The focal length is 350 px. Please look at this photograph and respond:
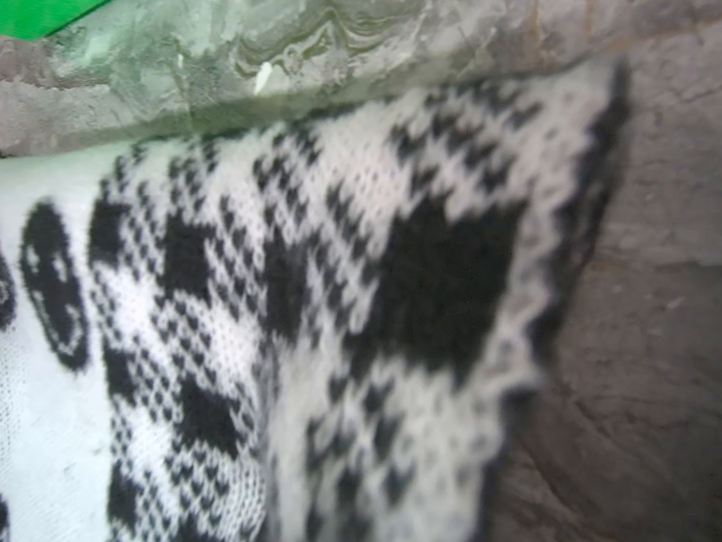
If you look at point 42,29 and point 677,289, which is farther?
point 42,29

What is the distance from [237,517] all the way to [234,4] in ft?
0.654

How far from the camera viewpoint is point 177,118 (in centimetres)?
17.6

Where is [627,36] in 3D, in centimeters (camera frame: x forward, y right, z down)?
(9.1, 6.4, -5.3)

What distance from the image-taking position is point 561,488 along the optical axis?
97 millimetres

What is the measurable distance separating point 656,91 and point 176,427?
175 mm

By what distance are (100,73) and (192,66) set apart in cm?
10.2

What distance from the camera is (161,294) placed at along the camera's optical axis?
12.4 cm

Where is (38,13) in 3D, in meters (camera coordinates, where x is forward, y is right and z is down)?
(0.210, -0.213, -0.158)

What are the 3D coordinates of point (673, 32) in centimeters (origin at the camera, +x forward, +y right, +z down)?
(8.8, 7.1, -5.1)

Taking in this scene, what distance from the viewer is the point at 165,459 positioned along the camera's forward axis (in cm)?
13.2

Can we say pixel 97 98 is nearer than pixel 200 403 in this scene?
No

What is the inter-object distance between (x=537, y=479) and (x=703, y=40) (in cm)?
10.5

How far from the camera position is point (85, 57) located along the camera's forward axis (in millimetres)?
228

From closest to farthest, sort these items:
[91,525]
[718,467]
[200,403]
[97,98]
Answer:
[718,467] < [200,403] < [91,525] < [97,98]

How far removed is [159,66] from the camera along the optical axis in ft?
0.607

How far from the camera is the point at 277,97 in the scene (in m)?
0.144

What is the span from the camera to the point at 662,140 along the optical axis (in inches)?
3.48

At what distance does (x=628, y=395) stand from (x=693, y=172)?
0.050 metres

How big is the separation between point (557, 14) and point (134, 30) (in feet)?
0.731

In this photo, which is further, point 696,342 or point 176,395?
point 176,395

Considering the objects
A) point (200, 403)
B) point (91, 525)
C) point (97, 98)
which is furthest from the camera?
point (97, 98)

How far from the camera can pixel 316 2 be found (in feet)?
0.441
